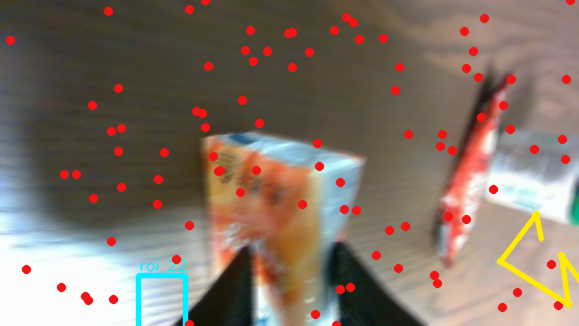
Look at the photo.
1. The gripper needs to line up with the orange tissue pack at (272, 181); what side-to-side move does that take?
About 0.4 centimetres left, I think.
